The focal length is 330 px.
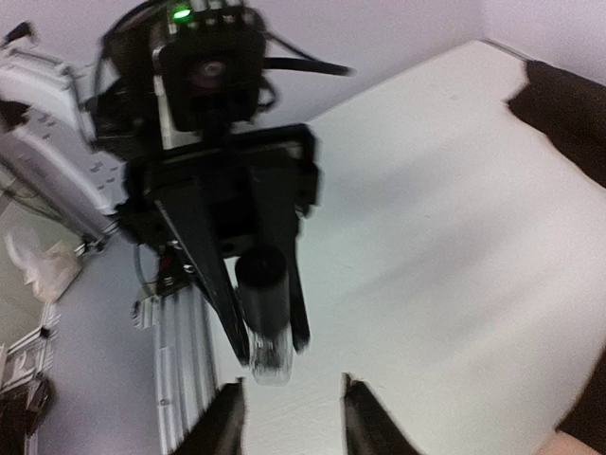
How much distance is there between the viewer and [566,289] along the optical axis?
0.255 meters

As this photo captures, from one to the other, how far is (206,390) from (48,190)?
0.577 meters

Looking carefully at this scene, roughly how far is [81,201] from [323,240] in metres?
0.585

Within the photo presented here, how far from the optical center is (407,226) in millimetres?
393

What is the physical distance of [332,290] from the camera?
1.271 ft

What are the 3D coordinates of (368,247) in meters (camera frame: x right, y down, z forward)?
(0.091, 0.024, 0.400)

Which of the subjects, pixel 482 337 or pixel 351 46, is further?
pixel 351 46

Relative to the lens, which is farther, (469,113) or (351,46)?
(351,46)

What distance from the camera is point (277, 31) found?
1.683 feet

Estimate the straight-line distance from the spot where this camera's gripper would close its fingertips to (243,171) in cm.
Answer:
9.6

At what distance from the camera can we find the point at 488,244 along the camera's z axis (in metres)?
0.330

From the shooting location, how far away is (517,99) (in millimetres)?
410

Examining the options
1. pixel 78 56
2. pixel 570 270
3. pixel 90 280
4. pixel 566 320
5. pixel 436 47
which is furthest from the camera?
pixel 90 280

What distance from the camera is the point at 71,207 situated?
2.114 ft

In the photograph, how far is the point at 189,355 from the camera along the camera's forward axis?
0.405 metres

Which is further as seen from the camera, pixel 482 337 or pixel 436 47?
pixel 436 47

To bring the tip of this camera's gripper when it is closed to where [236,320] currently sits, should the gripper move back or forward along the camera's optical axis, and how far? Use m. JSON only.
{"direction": "forward", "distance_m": 0.025}

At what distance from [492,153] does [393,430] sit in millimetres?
445

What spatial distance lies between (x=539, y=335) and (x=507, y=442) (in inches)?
4.26

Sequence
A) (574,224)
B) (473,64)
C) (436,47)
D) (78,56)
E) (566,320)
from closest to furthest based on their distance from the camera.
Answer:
(566,320)
(574,224)
(78,56)
(473,64)
(436,47)

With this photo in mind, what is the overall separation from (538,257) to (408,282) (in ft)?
0.508

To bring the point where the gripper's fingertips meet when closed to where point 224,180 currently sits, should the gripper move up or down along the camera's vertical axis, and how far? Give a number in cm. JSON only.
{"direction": "up", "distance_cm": 7.3}

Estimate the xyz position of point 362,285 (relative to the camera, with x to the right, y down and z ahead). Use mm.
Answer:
(78, 67, 374)

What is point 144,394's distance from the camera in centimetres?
40.1

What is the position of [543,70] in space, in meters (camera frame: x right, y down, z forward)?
(0.407, -0.259, 0.386)

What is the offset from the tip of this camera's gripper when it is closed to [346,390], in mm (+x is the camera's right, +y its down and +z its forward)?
(50, 116, 214)

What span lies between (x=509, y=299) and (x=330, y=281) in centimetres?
21.2
